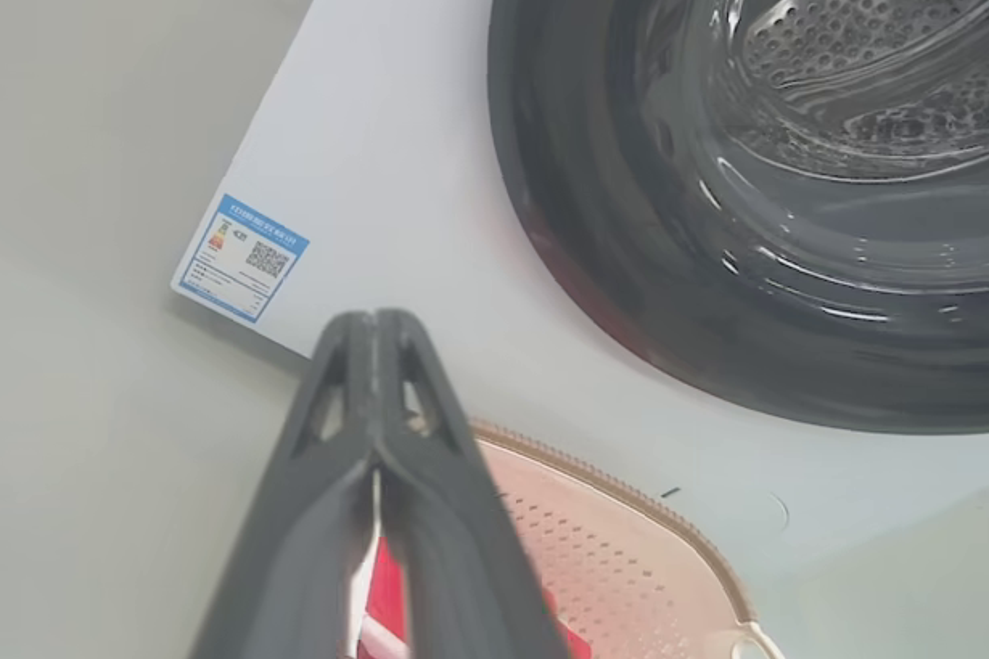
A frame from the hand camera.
Q: Tell me if the blue-edged label would slide into a 5 cm opening without touching the sides. (Y/N)
A: N
Q: Tell me how far into the scene the blue-edged label sits, measured from the camera.
A: 59.2 cm
